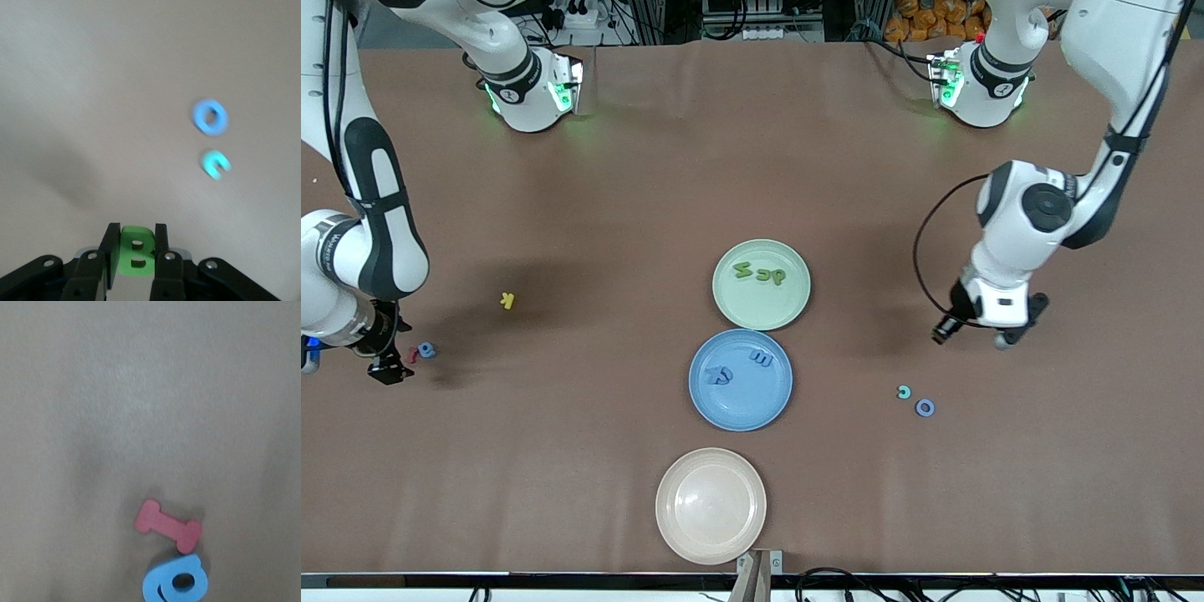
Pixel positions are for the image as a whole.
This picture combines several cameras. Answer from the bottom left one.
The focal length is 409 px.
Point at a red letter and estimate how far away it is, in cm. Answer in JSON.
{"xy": [168, 524], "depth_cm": 20.3}
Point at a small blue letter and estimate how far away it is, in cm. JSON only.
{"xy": [176, 584], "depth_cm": 21.1}
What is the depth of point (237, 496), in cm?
20.8
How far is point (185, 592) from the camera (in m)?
0.205
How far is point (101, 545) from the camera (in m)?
0.211
